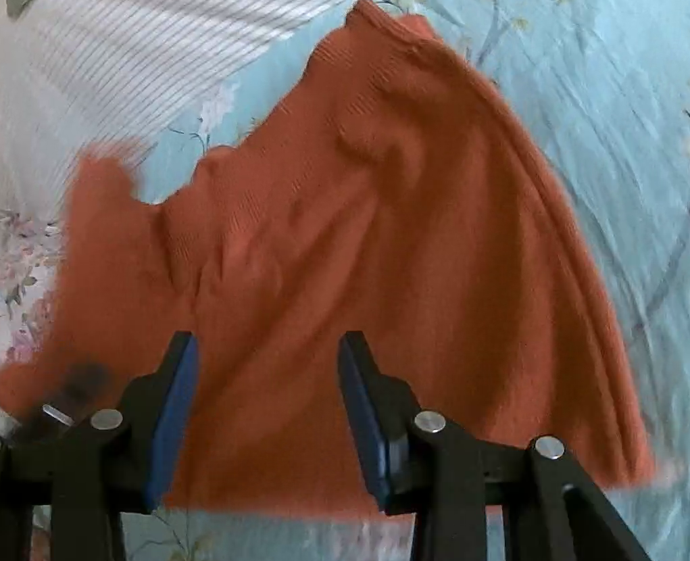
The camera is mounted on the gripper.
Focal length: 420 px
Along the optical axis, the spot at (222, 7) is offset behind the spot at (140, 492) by 302 mm.
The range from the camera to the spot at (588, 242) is 147 mm.
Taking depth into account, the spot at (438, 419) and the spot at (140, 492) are 60 mm apart.
